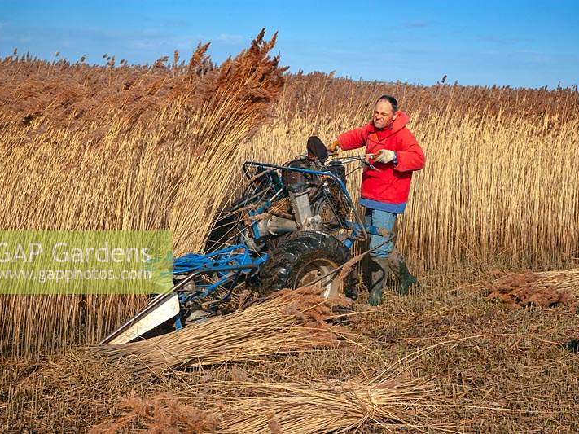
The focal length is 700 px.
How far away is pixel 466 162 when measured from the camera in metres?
8.47

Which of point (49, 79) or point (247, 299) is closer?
point (247, 299)

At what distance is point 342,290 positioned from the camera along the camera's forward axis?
6.43 meters

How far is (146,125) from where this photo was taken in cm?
529

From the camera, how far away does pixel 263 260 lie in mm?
5787

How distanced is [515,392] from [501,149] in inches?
182

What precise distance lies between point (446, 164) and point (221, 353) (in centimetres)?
450

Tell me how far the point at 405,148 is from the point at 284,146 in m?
2.12

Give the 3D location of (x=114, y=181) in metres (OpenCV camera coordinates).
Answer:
(-1.27, -0.26, 5.12)

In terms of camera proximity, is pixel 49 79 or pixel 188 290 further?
pixel 49 79

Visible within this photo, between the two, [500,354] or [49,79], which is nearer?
[500,354]

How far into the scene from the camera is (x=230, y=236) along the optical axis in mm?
6035

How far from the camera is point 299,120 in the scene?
866cm

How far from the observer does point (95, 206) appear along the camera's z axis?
200 inches

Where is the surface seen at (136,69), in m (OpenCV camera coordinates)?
(-2.66, -2.56, 12.20)

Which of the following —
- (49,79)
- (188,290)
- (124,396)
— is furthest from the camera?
(49,79)

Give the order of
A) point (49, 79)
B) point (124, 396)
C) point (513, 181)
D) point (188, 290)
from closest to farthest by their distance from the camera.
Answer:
point (124, 396) < point (188, 290) < point (49, 79) < point (513, 181)

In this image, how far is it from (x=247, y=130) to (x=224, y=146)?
265mm

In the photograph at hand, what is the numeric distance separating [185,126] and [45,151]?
1.06m

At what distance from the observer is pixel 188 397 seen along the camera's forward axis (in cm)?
422

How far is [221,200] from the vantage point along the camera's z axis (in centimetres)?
590

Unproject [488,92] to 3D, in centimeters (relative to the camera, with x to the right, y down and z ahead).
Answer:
(469, -294, 1639)

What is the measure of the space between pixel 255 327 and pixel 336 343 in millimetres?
687
